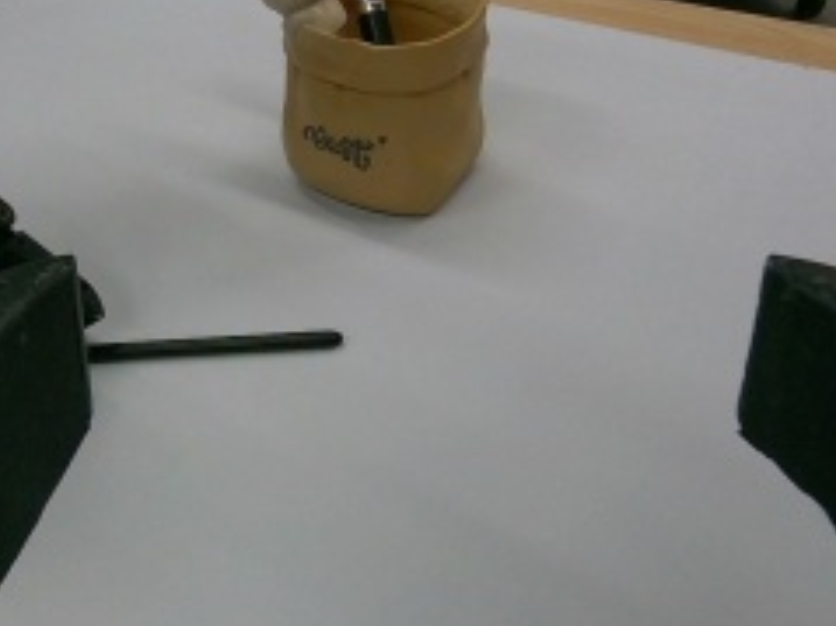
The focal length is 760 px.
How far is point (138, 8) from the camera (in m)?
0.499
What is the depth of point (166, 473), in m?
0.227
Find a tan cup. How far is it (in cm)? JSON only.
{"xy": [386, 124], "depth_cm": 28.1}
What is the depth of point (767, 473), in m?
0.210
